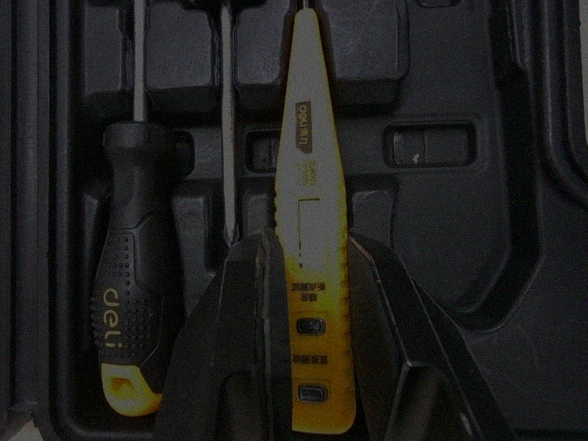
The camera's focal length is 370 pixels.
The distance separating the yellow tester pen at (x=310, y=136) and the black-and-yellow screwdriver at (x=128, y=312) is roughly 6.8 cm.
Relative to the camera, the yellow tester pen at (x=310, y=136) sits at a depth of 9.8 cm.
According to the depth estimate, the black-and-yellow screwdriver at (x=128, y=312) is 9.8 cm from the camera.
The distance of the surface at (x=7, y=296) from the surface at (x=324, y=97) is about 10.7 cm.
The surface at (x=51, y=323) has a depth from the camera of 10.3 cm.
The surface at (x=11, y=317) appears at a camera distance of 10.4 cm.
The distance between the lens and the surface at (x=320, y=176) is 9.7 cm.
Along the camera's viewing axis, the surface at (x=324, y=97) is 10.1 cm out.
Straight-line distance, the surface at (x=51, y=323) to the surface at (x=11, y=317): 1.3 cm.
